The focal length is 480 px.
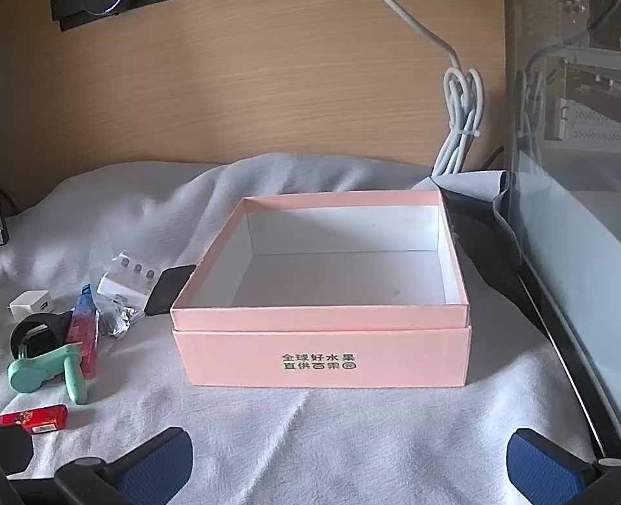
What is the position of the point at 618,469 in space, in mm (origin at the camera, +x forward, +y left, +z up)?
(72, -59, -40)

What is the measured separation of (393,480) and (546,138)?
0.278 meters

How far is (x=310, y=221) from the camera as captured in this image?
0.479 m

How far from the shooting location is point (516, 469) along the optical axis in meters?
0.112

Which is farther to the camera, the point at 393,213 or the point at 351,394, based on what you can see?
the point at 393,213

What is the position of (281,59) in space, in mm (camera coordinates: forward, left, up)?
(496, 34, 211)

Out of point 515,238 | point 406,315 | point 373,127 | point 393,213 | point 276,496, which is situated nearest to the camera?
point 276,496

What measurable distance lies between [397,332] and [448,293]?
0.362ft

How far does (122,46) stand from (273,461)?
0.480m

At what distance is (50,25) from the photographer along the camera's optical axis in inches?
19.32

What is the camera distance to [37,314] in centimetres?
38.0

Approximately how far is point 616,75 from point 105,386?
0.418 m

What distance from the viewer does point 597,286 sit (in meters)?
0.257

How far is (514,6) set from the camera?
0.354 m

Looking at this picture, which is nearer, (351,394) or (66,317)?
(351,394)

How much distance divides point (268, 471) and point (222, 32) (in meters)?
0.441

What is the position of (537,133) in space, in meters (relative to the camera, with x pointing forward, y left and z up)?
(0.363, -0.185, 0.105)

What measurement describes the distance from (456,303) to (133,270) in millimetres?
312

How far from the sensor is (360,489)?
24.2 centimetres

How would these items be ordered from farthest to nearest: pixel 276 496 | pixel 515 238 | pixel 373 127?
pixel 373 127 → pixel 515 238 → pixel 276 496

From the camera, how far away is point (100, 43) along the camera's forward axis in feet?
1.641

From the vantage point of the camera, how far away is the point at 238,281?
447 millimetres

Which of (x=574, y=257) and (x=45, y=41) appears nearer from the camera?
(x=574, y=257)
